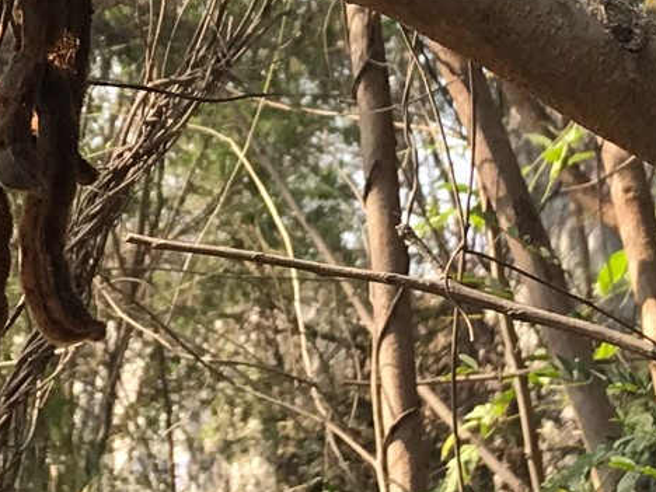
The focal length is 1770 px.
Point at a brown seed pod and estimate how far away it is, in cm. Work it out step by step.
Pixel: (55, 223)
Endpoints: (52, 66), (55, 344)
Size in the image = sqrt((55 - 52)**2 + (344 - 66)**2) = 278 px
Physical size ~ 8.0 cm
Distance from the camera = focal length * physical size / size in the image = 1770 * 8.0 / 278 = 50.9 cm
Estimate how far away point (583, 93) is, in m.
0.472
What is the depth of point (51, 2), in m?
0.507
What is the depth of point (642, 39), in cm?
47.2
